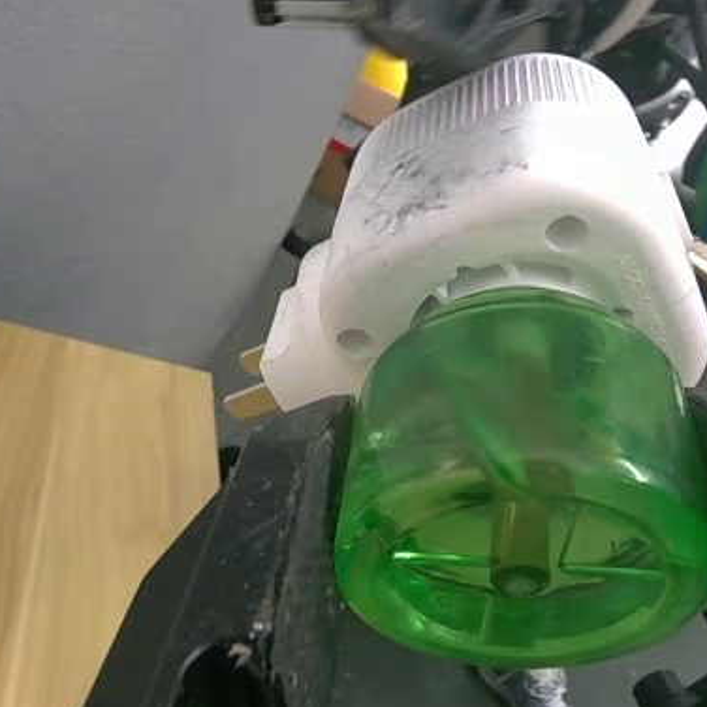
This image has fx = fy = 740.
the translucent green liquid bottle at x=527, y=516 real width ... 3.9 cm
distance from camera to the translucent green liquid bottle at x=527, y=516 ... 7.6 cm
